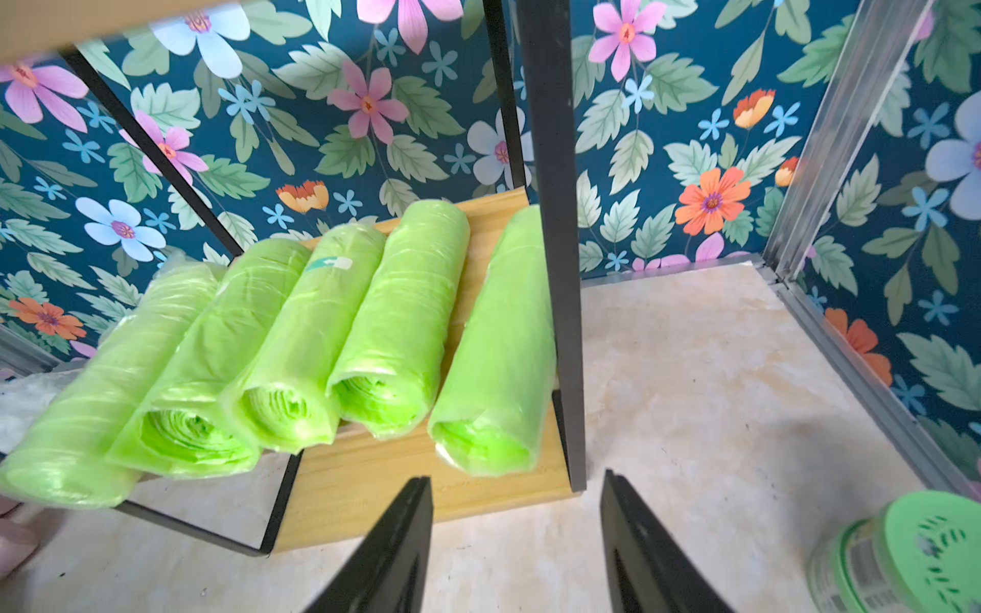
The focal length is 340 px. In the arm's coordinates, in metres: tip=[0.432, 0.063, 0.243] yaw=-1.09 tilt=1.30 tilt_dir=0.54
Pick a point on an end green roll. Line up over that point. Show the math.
End green roll: at (488, 414)
Where the gripper would land: below the picture
Error right in the picture ≈ -0.010 m
Error up in the picture ≈ 0.032 m
Picture right, in the arm's axes = (cos(yaw), sin(yaw)) = (cos(-1.09), sin(-1.09)) = (0.462, -0.887)
Picture up, in the arm's axes = (-sin(yaw), cos(yaw)) = (0.887, 0.462)
Move = error right × picture right + error up × picture up = -0.010 × (0.462, -0.887) + 0.032 × (0.887, 0.462) = (0.024, 0.024) m
Goal = tip + move = (0.432, 0.063) + (0.024, 0.024) = (0.456, 0.087) m
Distance to move = √(0.024² + 0.024²) = 0.034 m
Lined up to begin with (within 0.02 m)? 0.034 ≥ 0.02, so no
